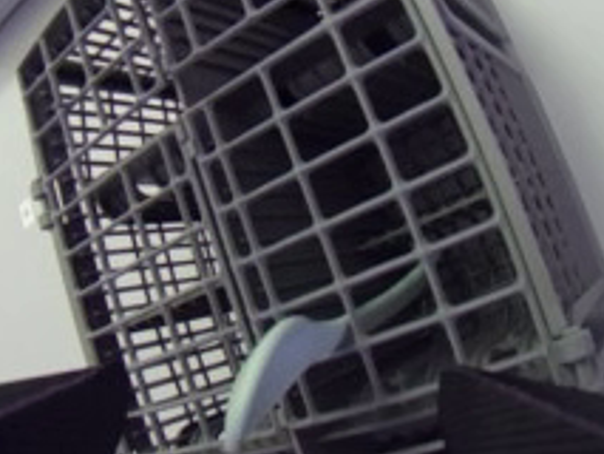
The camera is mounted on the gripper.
[INFO] shallower of the spot at column 1, row 282 and the spot at column 565, row 174: spot at column 565, row 174
[INFO] the spot at column 26, row 43 depth estimate (millimetres): 420
[INFO] the spot at column 63, row 353 depth (from camera) (millimetres): 405
[INFO] camera-nearest of the spot at column 293, row 302 and the spot at column 52, row 197: spot at column 293, row 302
[INFO] Distance (the spot at column 565, row 174, the spot at column 1, row 282) (millimetres): 399
